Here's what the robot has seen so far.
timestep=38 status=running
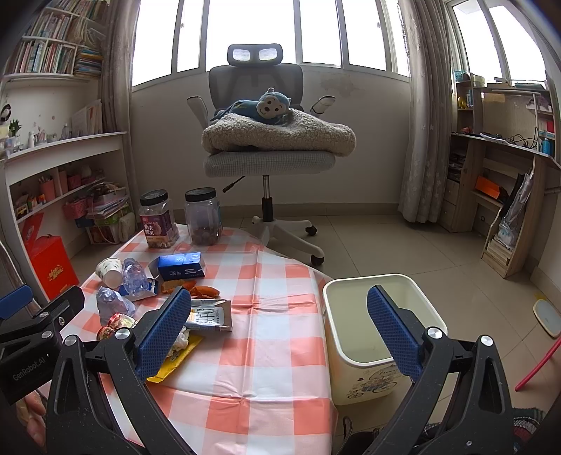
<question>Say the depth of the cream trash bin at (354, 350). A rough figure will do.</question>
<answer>490 mm</answer>
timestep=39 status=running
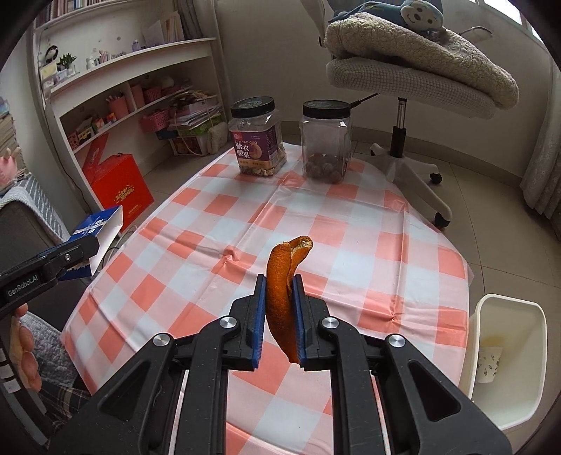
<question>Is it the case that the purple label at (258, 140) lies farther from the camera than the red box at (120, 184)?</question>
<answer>no</answer>
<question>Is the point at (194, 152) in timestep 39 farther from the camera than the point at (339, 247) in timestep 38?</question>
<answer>yes</answer>
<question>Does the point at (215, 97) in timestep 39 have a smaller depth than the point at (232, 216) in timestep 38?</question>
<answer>yes</answer>
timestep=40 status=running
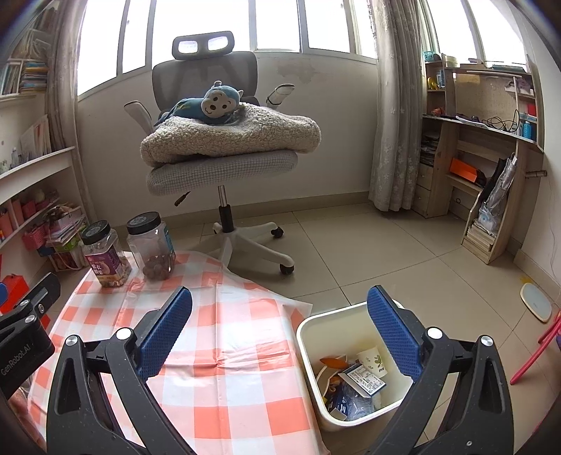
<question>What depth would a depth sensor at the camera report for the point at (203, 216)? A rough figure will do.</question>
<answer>1373 mm</answer>
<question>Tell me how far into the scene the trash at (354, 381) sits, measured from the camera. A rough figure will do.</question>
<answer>379 mm</answer>
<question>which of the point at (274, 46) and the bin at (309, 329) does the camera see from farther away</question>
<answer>the point at (274, 46)</answer>
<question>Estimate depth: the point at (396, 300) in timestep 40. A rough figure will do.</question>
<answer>720 mm</answer>
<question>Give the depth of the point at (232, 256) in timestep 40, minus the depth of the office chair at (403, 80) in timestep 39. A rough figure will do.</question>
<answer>720 mm</answer>
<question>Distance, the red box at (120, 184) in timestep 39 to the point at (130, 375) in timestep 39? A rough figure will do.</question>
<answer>1041 mm</answer>
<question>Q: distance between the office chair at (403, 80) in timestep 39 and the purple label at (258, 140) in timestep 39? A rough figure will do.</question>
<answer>340 mm</answer>
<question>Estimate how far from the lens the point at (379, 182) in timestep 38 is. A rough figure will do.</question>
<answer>1480 mm</answer>
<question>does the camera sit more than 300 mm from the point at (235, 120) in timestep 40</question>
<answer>yes</answer>
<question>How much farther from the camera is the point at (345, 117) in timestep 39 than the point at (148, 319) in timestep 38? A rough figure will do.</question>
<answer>272 mm</answer>
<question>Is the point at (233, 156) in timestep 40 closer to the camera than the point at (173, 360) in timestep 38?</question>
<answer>no</answer>
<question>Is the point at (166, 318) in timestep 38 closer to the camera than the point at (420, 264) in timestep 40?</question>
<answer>yes</answer>
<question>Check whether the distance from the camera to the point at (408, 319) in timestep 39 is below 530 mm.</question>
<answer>yes</answer>
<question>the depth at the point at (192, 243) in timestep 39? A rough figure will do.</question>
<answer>362 mm</answer>
